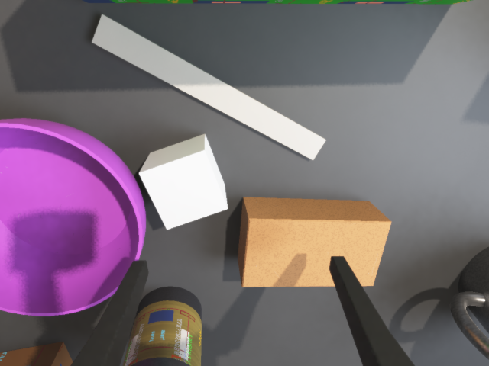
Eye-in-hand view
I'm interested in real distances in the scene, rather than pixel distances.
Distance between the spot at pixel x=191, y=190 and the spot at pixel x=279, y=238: 6.3 cm
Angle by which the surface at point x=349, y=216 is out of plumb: 0°
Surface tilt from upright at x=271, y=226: 90°
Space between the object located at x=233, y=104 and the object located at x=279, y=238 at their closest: 3.0 cm
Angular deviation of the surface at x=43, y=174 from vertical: 90°
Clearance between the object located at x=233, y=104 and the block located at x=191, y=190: 1.8 cm
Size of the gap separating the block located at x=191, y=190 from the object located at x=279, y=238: 1.6 cm
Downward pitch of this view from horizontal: 67°
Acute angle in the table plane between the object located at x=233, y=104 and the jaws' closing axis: 30°
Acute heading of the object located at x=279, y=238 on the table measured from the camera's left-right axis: 5°
